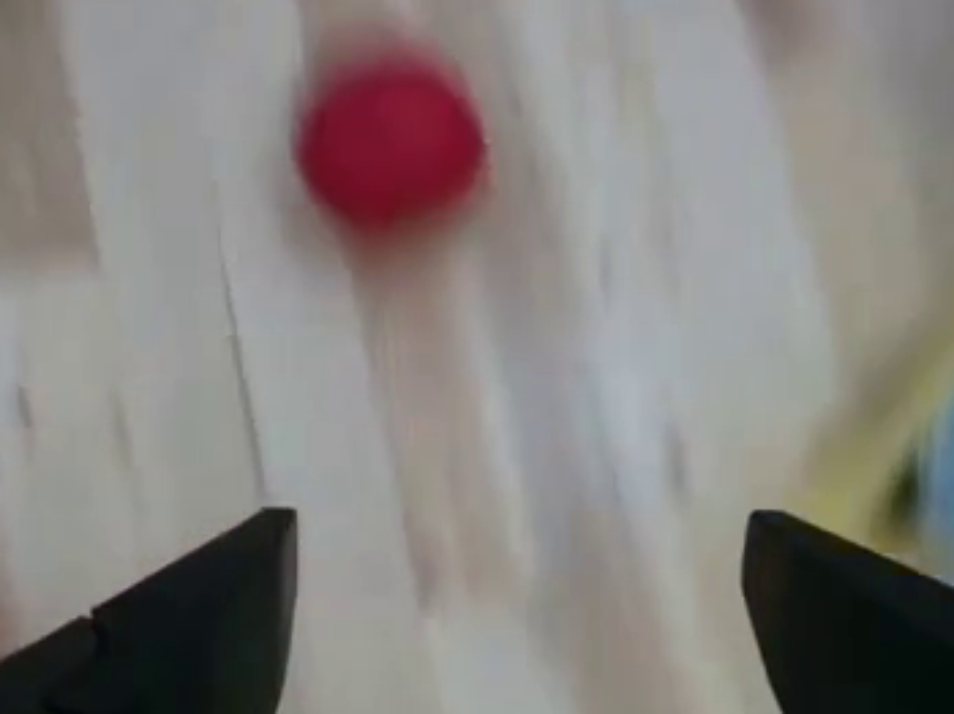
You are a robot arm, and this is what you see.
A grasp on the small red ball at column 391, row 140 requires a jaw opening of about 6.1 cm.
